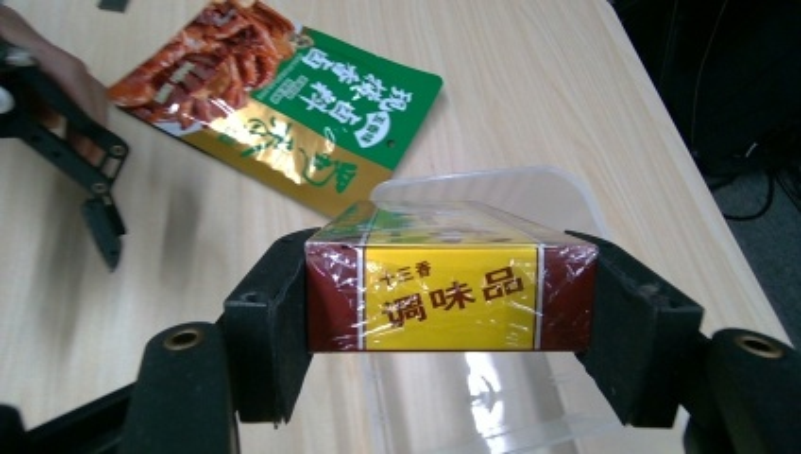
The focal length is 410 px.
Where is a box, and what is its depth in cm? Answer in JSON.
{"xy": [441, 277], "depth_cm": 8.0}
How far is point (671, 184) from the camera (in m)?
0.376
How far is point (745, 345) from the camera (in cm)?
6.3
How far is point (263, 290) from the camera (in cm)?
6.9
